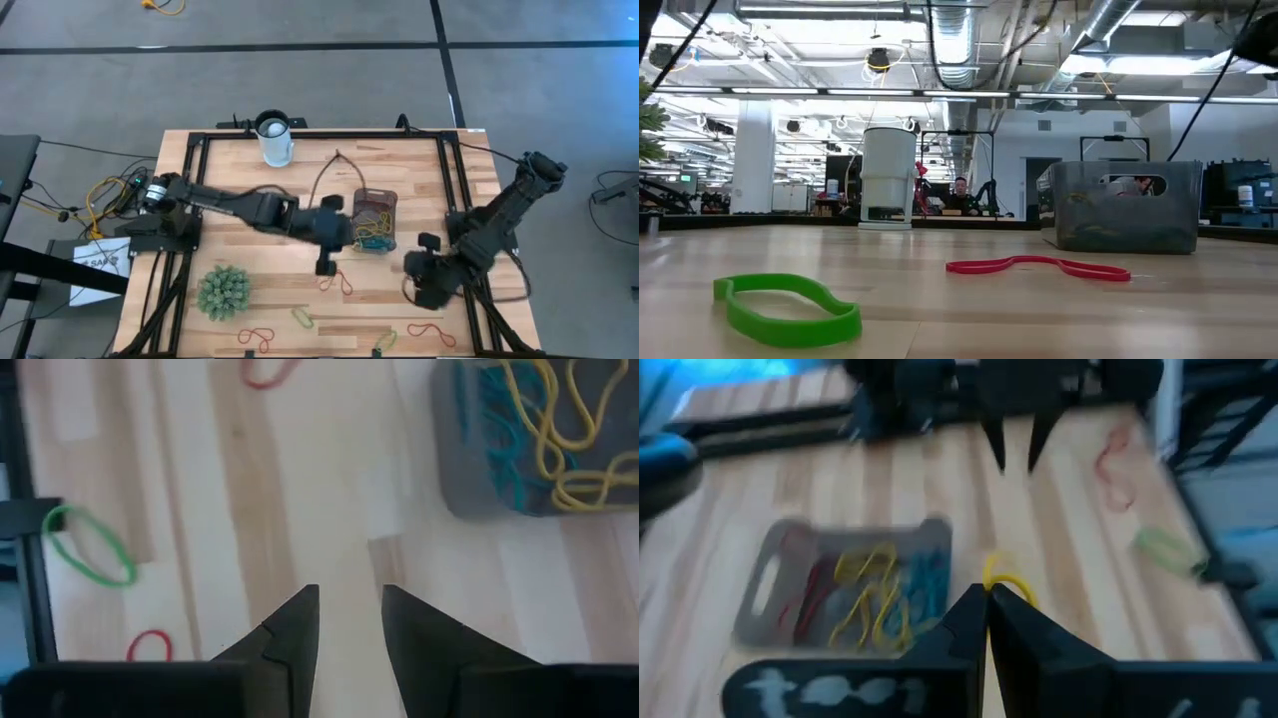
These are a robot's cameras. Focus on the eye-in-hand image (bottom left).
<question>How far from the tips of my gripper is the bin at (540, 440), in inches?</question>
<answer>~7.9 inches.</answer>
